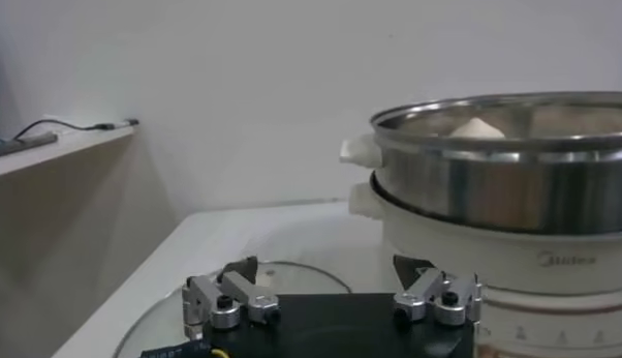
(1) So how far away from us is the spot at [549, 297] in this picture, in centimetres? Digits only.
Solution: 27.1
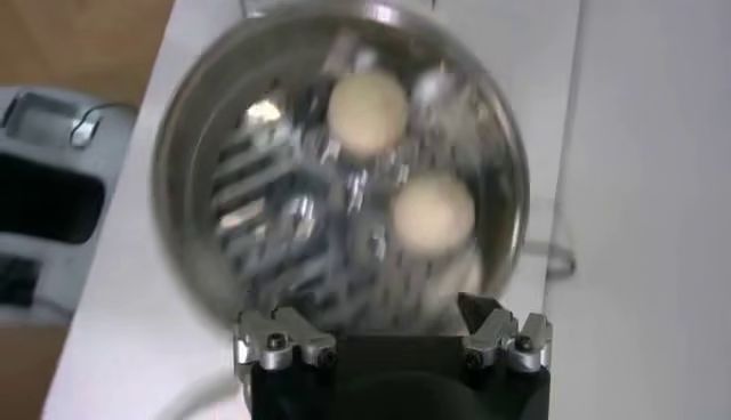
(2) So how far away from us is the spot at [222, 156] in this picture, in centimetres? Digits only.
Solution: 34.2
